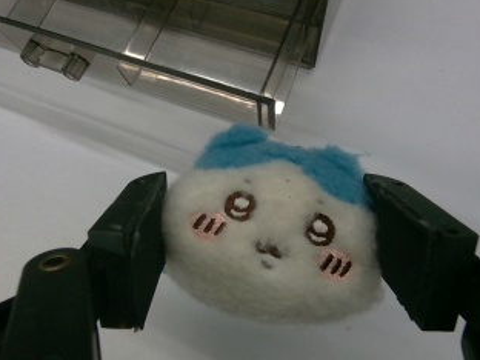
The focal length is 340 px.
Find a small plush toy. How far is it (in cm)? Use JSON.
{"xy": [270, 225], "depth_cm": 6.9}
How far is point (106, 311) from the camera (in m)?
0.066
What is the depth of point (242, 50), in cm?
21.7
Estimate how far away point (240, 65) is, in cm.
21.4
